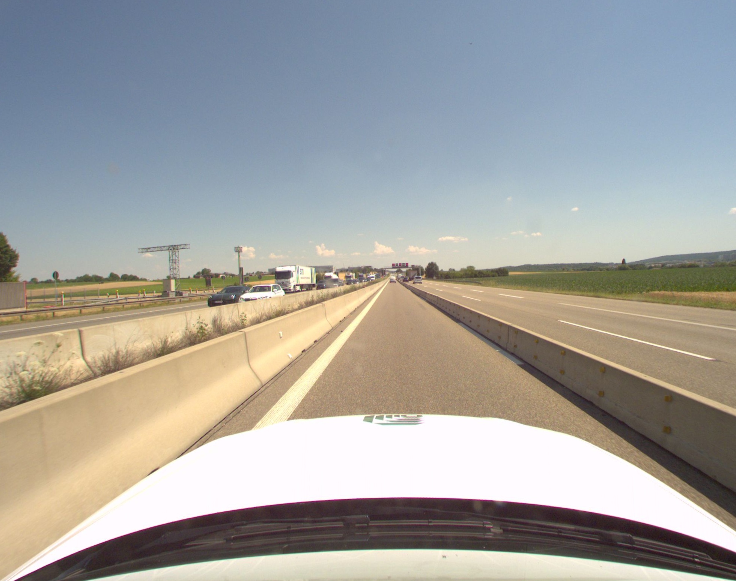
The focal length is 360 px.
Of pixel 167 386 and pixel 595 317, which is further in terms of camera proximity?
pixel 595 317

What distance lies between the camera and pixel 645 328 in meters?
10.1

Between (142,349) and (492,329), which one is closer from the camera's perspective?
(142,349)

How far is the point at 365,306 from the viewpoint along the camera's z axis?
19.9 meters

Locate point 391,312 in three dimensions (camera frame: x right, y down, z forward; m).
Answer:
(1.10, 0.97, 16.30)

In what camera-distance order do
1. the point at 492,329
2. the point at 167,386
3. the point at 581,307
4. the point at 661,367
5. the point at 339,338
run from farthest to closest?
the point at 581,307
the point at 339,338
the point at 492,329
the point at 661,367
the point at 167,386

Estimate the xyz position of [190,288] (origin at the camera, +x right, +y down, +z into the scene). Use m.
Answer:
(-23.92, -0.28, 50.89)

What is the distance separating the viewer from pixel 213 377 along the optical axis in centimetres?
430

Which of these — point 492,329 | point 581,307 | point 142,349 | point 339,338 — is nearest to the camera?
point 142,349

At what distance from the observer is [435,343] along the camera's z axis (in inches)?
334

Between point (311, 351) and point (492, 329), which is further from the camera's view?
point (492, 329)

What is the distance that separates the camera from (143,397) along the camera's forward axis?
10.4ft

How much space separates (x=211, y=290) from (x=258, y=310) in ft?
144

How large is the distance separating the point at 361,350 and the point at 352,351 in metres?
0.21

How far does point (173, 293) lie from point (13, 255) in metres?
26.9

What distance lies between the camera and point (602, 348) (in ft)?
24.6

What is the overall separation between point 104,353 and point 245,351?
323 cm

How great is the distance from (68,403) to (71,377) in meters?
3.59

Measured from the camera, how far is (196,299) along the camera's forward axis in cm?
4223

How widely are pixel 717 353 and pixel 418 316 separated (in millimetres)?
8989

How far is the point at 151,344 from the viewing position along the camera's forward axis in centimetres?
784

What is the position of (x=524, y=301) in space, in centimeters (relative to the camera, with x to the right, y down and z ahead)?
(1004, 64, 2271)

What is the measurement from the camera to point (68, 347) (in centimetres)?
601
